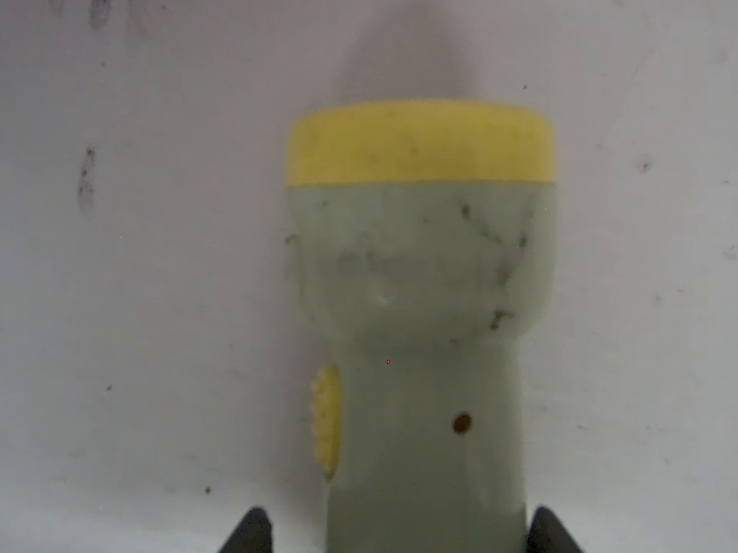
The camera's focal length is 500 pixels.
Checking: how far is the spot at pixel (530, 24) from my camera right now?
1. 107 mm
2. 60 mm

1.

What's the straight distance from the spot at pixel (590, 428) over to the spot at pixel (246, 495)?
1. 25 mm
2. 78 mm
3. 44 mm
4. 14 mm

2.

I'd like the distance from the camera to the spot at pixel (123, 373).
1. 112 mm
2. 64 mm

1.

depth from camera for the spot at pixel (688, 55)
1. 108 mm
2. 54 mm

1.

